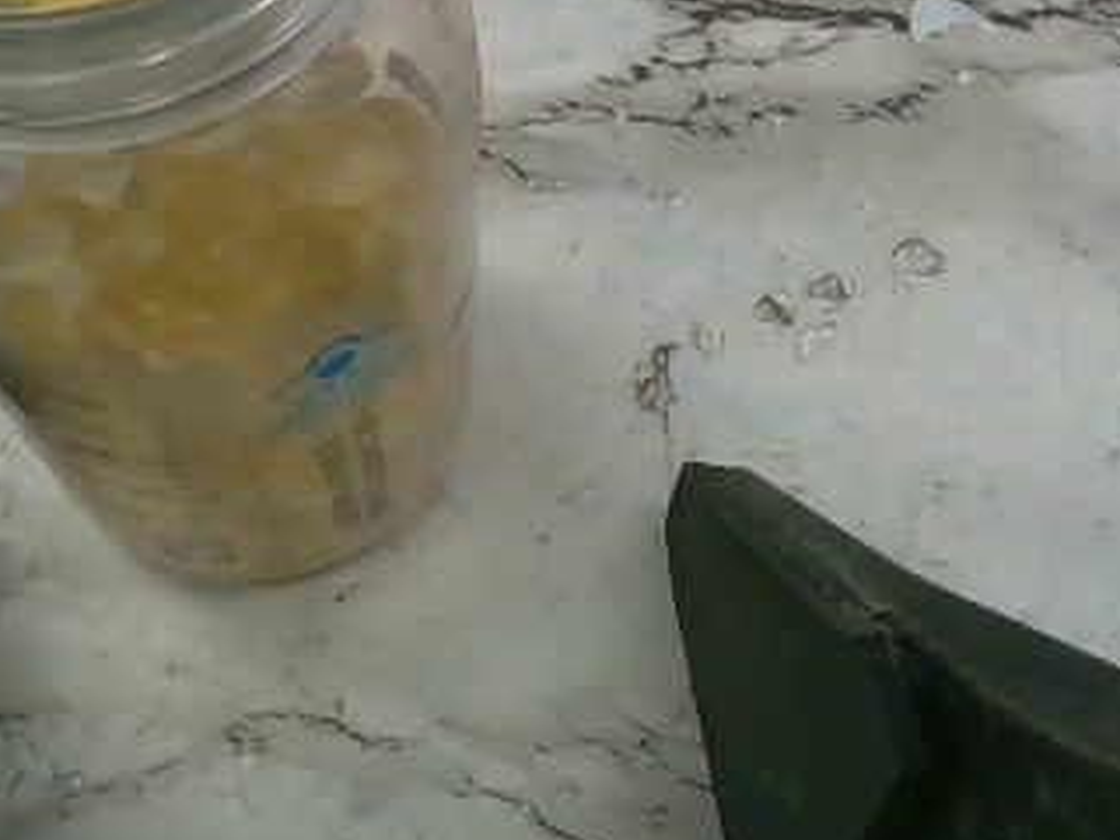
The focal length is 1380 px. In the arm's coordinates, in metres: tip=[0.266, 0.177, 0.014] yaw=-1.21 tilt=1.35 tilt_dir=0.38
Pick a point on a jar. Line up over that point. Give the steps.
Jar: at (155, 43)
Spot straight below the gripper: (304, 497)
Error right in the image ≈ 0.002 m
Error up in the image ≈ -0.003 m
Image right, in the arm's axes = (cos(yaw), sin(yaw)) = (cos(-1.21), sin(-1.21)) = (0.353, -0.936)
Image up, in the arm's axes = (-sin(yaw), cos(yaw)) = (0.936, 0.353)
Move = error right * image right + error up * image up = 0.002 * (0.353, -0.936) + (-0.003) * (0.936, 0.353) = (-0.002, -0.003) m
New position = tip + move = (0.266, 0.177) + (-0.002, -0.003) = (0.264, 0.174) m
Length of the move = sqrt((-0.002)^2 + (-0.003)^2) = 0.004 m
Lined up before the move (within 0.02 m)? 0.004 < 0.02, so yes
